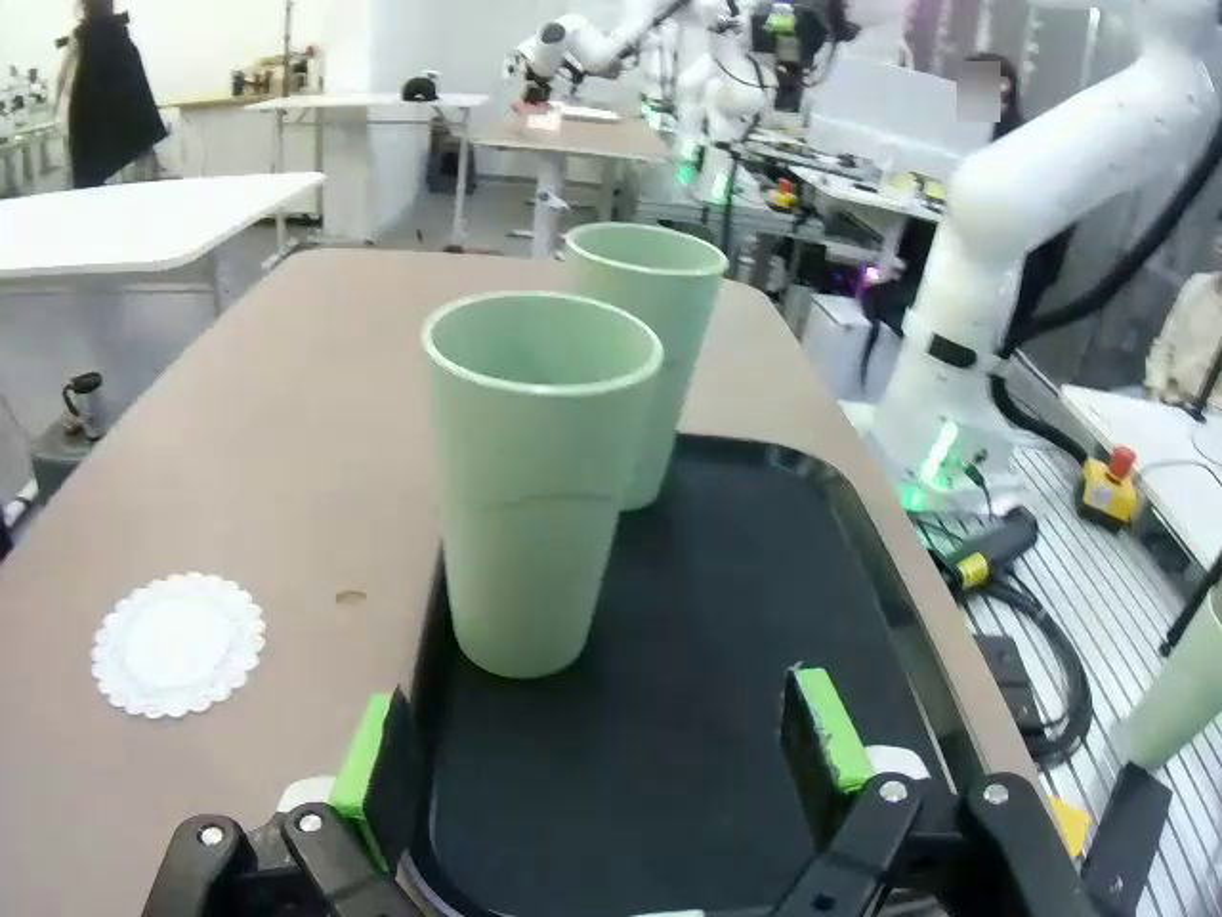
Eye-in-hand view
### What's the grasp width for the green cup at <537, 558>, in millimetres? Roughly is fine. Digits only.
72

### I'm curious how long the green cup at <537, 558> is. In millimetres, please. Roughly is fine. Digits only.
165

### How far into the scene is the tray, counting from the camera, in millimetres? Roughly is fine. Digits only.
270

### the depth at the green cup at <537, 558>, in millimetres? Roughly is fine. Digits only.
258

